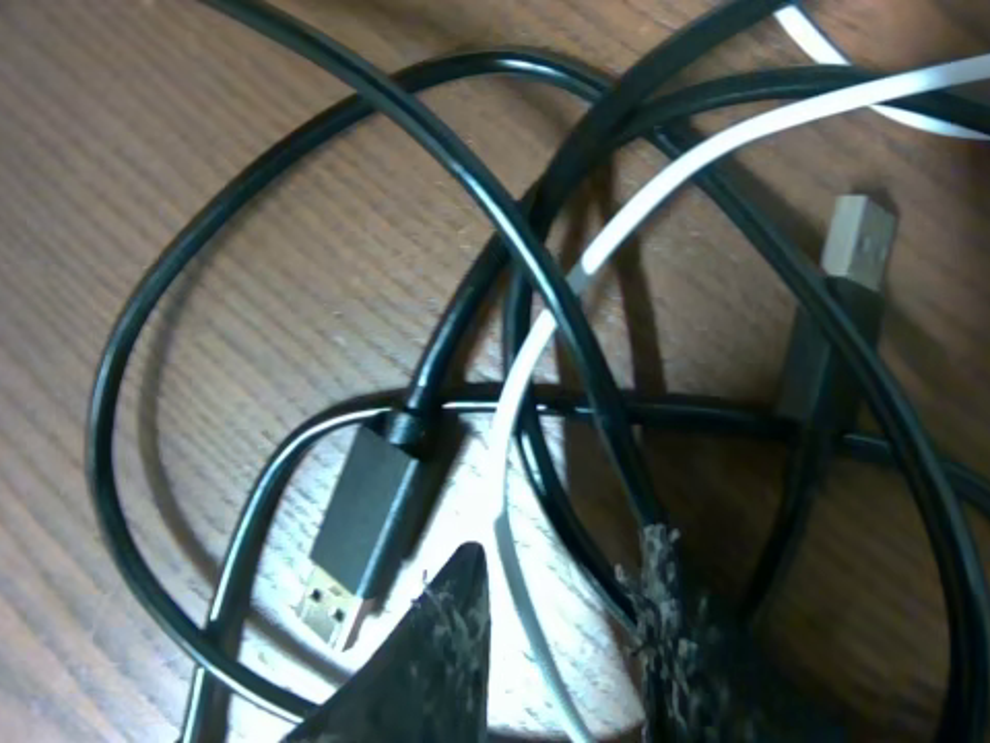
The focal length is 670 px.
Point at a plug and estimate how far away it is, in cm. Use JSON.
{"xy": [378, 506], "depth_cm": 11.2}
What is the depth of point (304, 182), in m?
0.12
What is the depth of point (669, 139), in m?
0.11
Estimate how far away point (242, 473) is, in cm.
12.7
